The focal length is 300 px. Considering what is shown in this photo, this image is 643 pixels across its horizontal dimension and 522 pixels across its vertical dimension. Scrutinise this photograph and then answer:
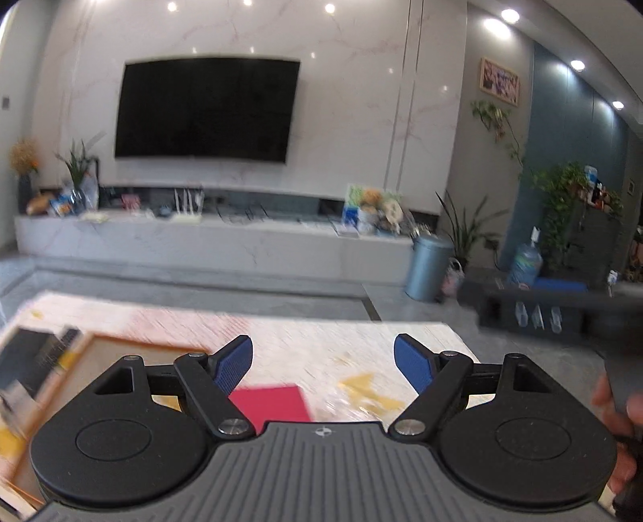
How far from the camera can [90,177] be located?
1.543 m

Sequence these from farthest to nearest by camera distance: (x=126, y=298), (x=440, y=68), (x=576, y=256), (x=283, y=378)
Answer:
1. (x=576, y=256)
2. (x=440, y=68)
3. (x=126, y=298)
4. (x=283, y=378)

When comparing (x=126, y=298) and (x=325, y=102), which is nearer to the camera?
(x=126, y=298)

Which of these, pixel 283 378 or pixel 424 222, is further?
pixel 424 222

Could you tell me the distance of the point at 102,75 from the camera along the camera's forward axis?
1.302m

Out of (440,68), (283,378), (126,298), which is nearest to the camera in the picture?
(283,378)

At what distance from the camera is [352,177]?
187.3cm

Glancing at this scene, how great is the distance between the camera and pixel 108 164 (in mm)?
1571

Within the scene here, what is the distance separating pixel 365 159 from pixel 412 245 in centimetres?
62.5

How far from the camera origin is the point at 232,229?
1.657 m

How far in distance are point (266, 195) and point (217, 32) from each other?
1.167m

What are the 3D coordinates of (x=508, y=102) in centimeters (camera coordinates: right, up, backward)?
(146.9, 132.2, -175.6)

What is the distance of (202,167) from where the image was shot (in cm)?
170.9

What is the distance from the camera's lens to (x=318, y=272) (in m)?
1.827

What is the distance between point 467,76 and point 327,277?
178.7 centimetres

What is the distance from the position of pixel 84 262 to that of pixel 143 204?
0.575m

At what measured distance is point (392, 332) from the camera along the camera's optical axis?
2.257 feet

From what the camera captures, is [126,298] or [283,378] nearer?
[283,378]

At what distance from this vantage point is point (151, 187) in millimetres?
1699

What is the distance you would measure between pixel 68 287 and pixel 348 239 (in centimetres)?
170.8

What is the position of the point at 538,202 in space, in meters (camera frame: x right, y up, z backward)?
(1.911, 0.596, -2.108)

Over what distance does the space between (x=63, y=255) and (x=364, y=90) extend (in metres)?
2.311

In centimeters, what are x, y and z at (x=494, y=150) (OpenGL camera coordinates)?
(132.9, 91.9, -191.1)
